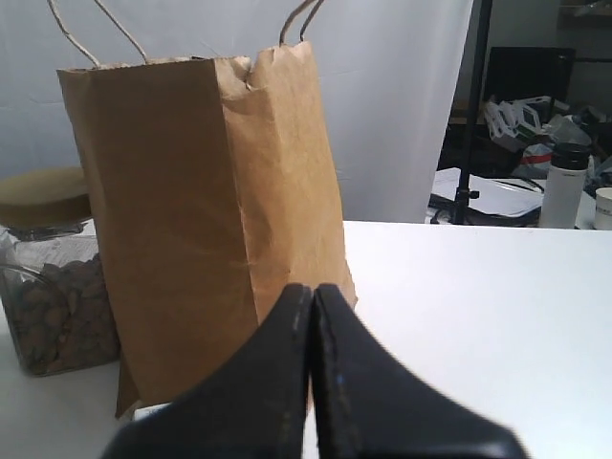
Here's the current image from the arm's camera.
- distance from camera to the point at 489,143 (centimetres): 347.7
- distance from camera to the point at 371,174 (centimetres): 102.7
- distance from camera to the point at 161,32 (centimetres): 98.2
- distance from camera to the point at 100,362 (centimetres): 43.3
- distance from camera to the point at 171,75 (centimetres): 22.6
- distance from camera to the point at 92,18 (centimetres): 96.9
